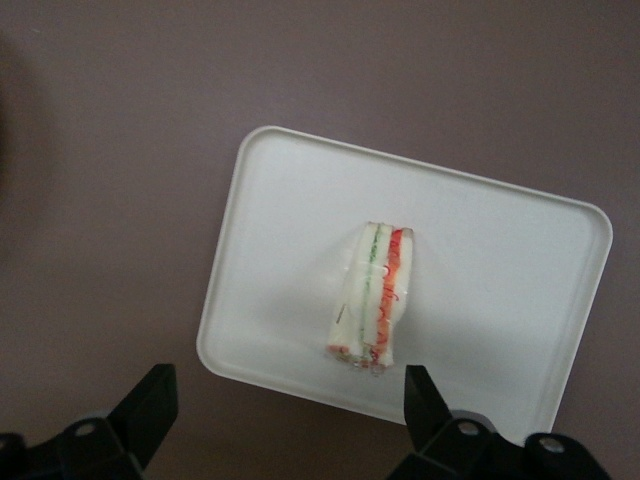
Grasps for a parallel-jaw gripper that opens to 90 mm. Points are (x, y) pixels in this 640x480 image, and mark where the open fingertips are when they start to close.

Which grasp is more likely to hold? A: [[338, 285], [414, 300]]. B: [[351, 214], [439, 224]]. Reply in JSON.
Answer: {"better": "A", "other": "misses"}

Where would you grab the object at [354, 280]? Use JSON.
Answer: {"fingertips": [[339, 281], [414, 303]]}

